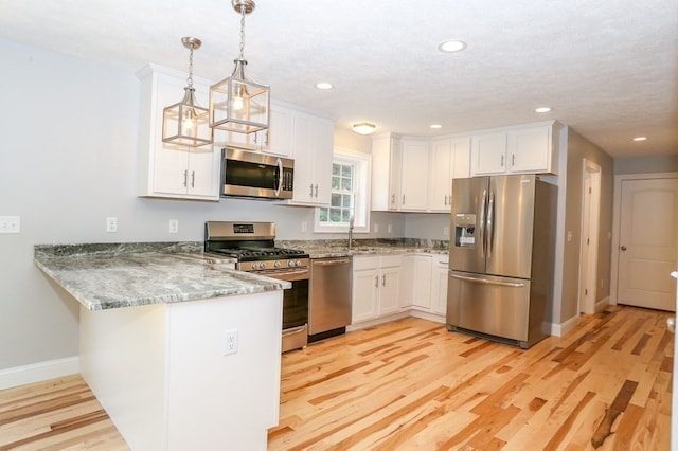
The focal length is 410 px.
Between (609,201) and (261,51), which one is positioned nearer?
(261,51)

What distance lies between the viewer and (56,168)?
9.55ft

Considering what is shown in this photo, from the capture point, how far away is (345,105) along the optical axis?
3.89 metres

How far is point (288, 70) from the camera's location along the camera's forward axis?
9.96 ft

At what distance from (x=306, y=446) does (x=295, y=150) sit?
2.64 metres

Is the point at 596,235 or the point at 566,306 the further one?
the point at 596,235

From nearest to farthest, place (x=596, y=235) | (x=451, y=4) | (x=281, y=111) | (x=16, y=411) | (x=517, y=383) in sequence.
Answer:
(x=451, y=4), (x=16, y=411), (x=517, y=383), (x=281, y=111), (x=596, y=235)

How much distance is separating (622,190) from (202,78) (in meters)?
6.12

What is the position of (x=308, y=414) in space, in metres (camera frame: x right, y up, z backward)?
(-0.18, -1.15, -2.51)

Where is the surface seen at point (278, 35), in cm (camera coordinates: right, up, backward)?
(-36, 114, -247)

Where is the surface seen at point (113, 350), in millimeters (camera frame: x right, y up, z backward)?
(-1254, -699, -2299)

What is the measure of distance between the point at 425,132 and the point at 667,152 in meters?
3.56

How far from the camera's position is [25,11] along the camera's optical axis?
7.45ft

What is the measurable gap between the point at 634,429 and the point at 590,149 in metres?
3.71

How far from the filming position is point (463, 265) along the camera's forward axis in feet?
14.3

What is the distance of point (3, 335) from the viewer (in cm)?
277

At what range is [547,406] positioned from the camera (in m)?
2.73

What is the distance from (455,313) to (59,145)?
3.86 meters

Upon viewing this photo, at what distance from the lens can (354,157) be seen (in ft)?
16.6

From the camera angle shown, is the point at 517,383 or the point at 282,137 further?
the point at 282,137

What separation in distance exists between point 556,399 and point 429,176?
3.04 metres

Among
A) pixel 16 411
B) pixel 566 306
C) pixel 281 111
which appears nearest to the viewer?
pixel 16 411

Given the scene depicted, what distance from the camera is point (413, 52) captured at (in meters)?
2.64
